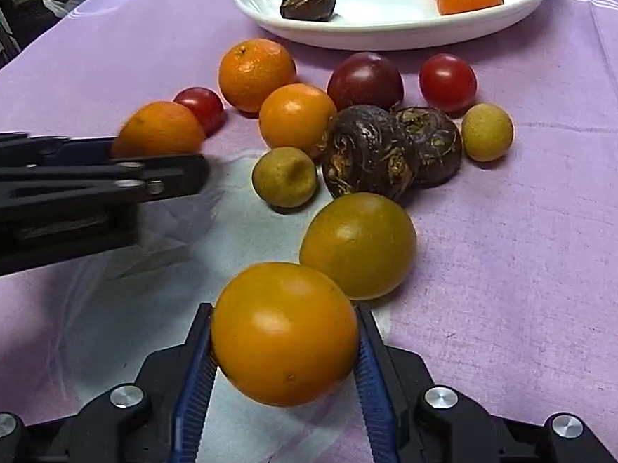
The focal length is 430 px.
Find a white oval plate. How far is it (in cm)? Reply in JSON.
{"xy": [386, 5], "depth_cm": 29.6}
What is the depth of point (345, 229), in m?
0.140
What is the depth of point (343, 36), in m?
0.232
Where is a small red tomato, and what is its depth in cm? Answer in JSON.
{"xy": [449, 84], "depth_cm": 20.0}
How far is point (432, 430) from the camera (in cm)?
7.0
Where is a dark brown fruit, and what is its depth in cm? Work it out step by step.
Location: (371, 151)
Opposite edges: (326, 150), (417, 153)
Apparent size = √((417 − 326)² + (153 − 150)²) = 91 px
Actual size ≈ 3.7 cm
Distance = focal length × actual size / apparent size = 430 × 3.7 / 91 = 17.5 cm
